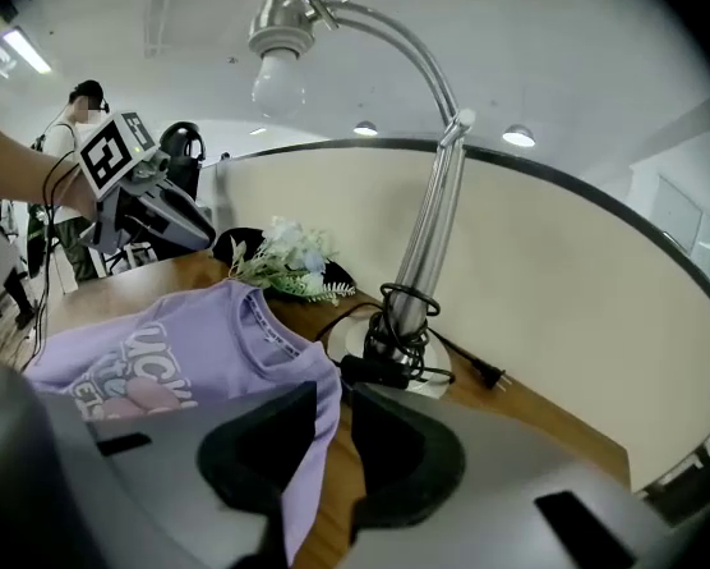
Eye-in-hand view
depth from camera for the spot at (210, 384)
Close to 5.8 in.
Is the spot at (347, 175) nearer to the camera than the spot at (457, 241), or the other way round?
The spot at (457, 241) sits closer.
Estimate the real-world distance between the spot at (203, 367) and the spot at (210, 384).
The distance is about 0.9 in.
